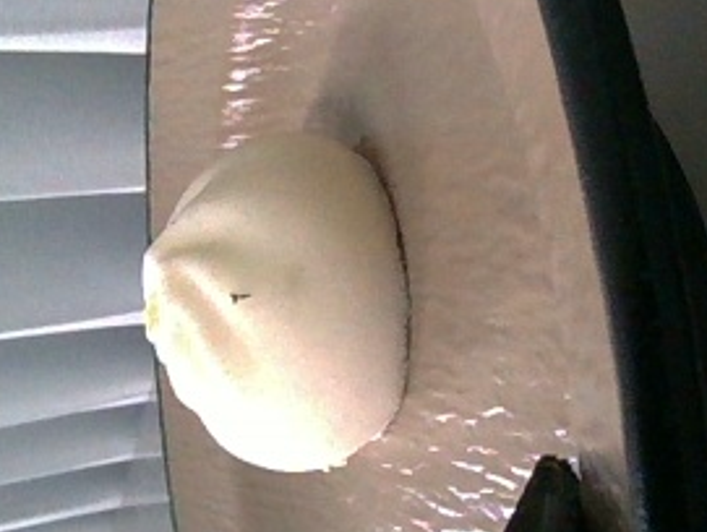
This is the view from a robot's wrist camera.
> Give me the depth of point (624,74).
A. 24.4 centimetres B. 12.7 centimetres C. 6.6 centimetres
C
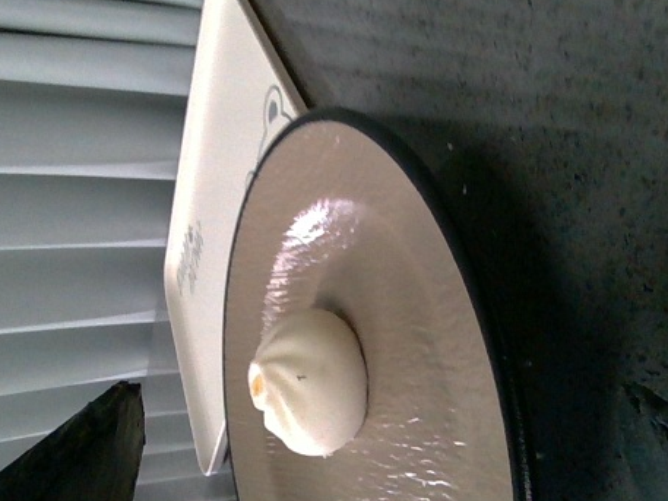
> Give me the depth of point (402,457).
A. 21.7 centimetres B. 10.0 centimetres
A
